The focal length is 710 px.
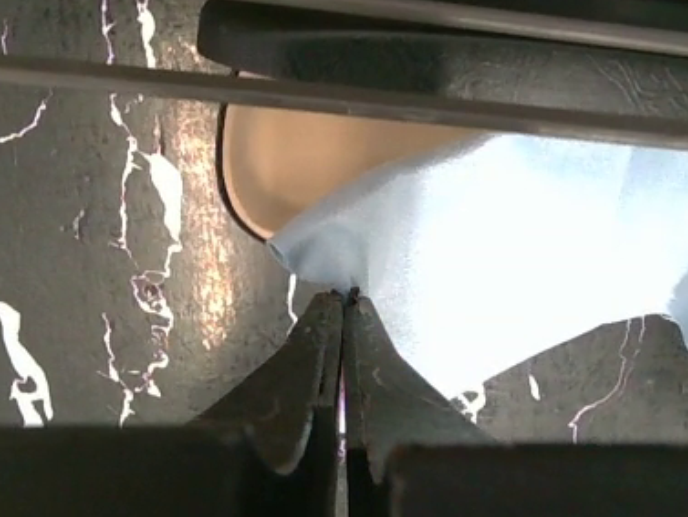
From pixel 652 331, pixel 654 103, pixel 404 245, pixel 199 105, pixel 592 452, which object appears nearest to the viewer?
pixel 592 452

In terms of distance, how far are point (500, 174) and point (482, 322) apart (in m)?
0.037

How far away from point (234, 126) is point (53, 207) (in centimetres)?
6.7

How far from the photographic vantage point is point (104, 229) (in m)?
0.215

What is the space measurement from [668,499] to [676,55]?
0.099m

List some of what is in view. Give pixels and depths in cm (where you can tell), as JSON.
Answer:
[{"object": "open black glasses case", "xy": [568, 73]}, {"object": "cloth", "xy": [568, 256], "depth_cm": 15.4}]

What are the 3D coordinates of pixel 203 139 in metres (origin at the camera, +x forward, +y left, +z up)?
(0.203, 0.040, 0.034)

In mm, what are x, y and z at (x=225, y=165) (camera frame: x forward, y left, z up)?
(189, 32, 25)

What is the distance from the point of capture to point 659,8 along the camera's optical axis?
124 millimetres

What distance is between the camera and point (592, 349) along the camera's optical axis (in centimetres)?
23.2

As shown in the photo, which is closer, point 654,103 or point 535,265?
point 654,103

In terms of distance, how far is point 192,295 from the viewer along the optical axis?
0.737 feet

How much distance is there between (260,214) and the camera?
7.58 inches

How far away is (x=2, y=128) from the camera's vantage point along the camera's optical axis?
0.663ft

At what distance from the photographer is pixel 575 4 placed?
0.398 ft

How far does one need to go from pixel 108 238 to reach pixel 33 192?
0.025 metres

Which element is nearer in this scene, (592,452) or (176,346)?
(592,452)

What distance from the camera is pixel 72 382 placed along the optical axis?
0.787ft
